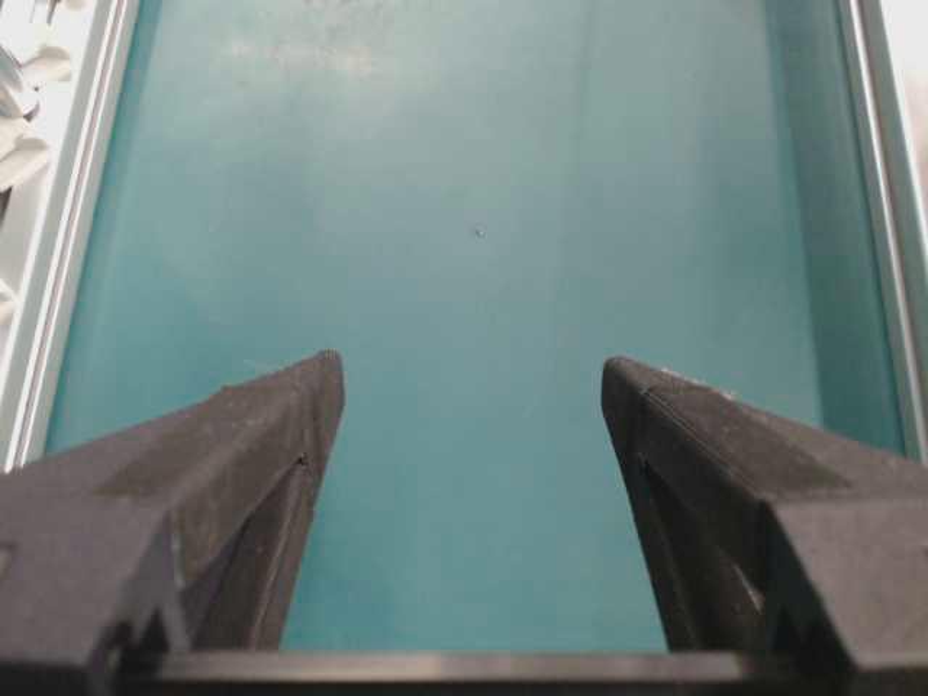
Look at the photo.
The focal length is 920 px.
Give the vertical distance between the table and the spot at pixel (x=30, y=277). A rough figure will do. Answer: Its height is 29 millimeters.
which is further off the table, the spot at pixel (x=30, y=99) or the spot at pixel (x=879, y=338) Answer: The spot at pixel (x=30, y=99) is higher.
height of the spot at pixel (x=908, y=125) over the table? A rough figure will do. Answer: It's 19 millimeters up.
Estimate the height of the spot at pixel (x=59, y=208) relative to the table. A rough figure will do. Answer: Its height is 23 millimeters.
